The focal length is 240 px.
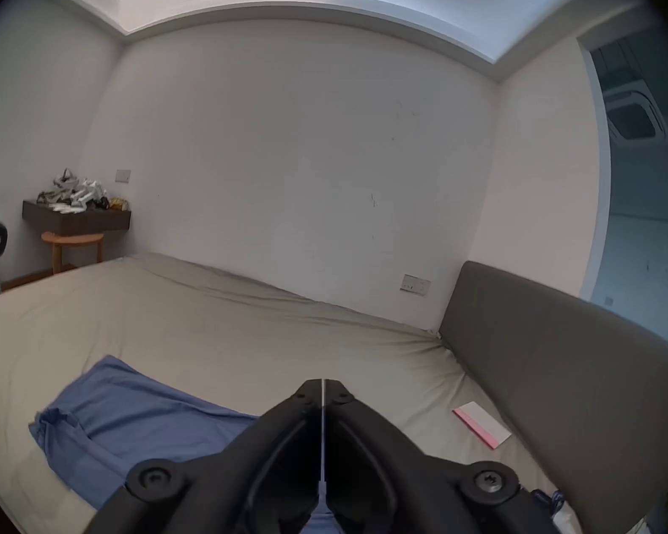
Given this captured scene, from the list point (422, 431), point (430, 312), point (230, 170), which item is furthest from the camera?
point (430, 312)

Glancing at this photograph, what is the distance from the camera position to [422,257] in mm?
1367

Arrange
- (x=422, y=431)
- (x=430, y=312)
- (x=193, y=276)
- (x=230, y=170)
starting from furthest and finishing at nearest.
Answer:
(x=430, y=312)
(x=230, y=170)
(x=193, y=276)
(x=422, y=431)

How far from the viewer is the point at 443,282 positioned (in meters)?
1.391

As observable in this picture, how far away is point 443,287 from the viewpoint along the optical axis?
1397 millimetres

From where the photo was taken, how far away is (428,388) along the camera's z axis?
781 millimetres

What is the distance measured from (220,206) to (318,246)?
0.649 meters

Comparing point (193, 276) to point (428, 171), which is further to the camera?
point (428, 171)

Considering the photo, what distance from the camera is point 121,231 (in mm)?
1325

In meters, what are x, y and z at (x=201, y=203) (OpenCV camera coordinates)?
(-0.813, -0.404, 1.306)

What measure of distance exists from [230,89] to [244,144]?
1.441 feet

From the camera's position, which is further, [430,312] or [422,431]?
[430,312]

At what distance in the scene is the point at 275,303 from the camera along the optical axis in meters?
1.174

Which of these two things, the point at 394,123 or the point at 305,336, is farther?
the point at 394,123

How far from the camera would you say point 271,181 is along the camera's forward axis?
1.290m

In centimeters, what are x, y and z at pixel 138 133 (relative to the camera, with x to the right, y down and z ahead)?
(-141.5, -101.9, 119.5)

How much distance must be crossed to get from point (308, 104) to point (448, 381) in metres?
1.602

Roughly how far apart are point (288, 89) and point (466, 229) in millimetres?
1378

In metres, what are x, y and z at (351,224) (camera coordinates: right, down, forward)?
(0.097, -0.242, 1.335)

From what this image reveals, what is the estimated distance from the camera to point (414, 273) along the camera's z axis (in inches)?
54.42

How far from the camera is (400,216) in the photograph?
1326 millimetres

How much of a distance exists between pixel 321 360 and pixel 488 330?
0.770 metres

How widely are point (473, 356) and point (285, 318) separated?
35.97 inches
